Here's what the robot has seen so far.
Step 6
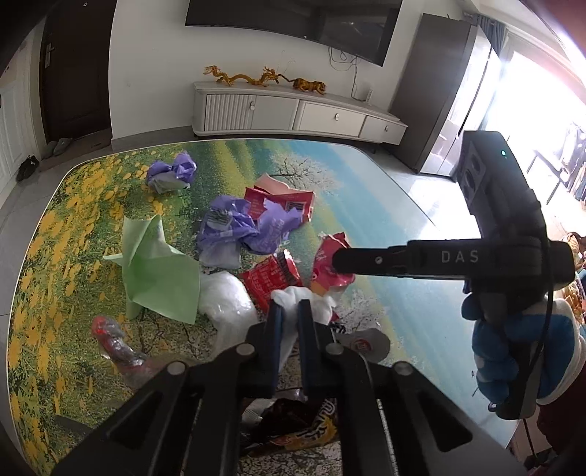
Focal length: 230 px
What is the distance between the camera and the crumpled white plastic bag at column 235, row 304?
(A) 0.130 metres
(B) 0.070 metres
A

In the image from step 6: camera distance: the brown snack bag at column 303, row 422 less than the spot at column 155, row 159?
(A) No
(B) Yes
B

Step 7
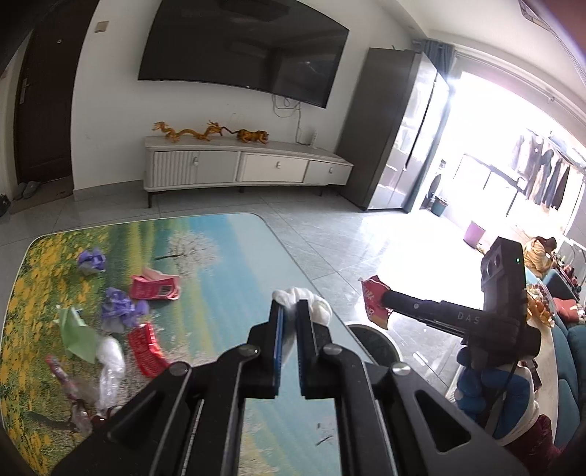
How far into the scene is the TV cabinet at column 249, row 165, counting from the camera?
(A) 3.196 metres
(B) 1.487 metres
B

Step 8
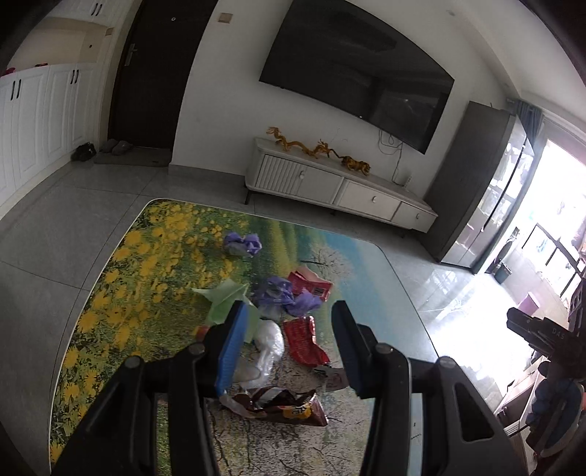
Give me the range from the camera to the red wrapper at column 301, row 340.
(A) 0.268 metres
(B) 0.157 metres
A

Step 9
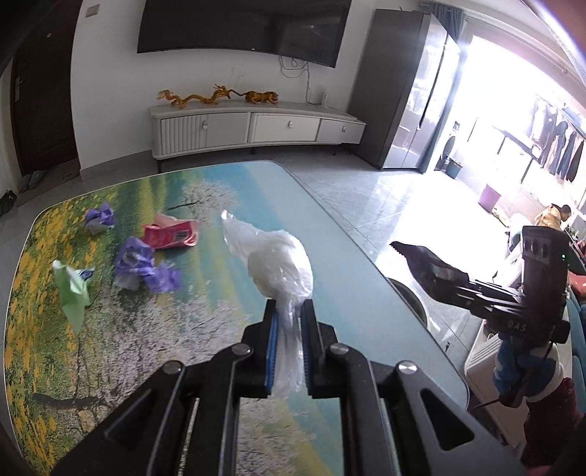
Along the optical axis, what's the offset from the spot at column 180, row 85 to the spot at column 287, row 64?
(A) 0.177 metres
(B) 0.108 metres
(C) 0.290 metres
C

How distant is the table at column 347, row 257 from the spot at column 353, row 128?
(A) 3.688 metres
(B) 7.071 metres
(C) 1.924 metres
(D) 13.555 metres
C

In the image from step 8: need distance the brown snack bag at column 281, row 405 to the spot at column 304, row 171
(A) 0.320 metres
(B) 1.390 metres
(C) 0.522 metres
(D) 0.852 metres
B

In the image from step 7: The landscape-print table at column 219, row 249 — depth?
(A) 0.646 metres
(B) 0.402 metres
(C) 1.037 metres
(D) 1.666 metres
B

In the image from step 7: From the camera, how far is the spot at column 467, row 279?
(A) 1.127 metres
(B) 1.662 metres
B

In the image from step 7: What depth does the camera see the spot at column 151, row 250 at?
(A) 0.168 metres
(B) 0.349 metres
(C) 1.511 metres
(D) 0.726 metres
B

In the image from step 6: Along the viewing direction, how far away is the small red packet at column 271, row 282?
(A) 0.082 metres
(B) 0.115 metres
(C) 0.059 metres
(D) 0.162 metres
D

